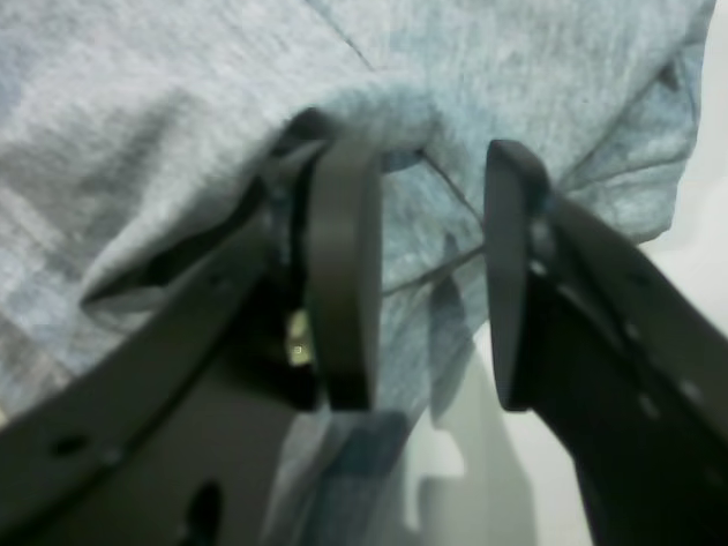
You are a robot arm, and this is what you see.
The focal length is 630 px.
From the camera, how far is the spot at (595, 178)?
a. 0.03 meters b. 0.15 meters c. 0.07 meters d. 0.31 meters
b.

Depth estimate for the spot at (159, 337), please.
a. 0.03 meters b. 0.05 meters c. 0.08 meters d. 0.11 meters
c.

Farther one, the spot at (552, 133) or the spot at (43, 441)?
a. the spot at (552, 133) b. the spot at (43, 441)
a.

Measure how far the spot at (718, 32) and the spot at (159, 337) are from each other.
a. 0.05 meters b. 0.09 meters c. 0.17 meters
c.

